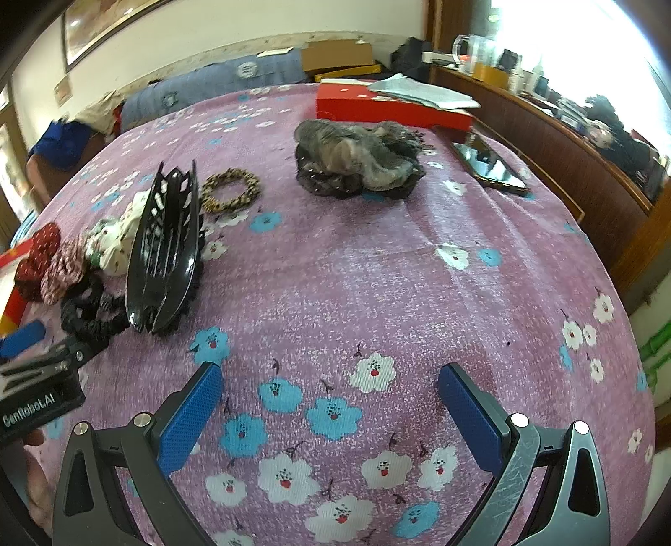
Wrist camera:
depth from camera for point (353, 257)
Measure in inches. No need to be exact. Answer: ~6 inches
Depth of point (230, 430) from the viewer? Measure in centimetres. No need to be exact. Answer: ~10 centimetres
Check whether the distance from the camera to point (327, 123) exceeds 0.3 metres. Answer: no
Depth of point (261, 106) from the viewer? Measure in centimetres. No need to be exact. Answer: ~39 centimetres
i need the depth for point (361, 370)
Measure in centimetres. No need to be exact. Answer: ~11 centimetres
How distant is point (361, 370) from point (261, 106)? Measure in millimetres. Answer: ~500 millimetres
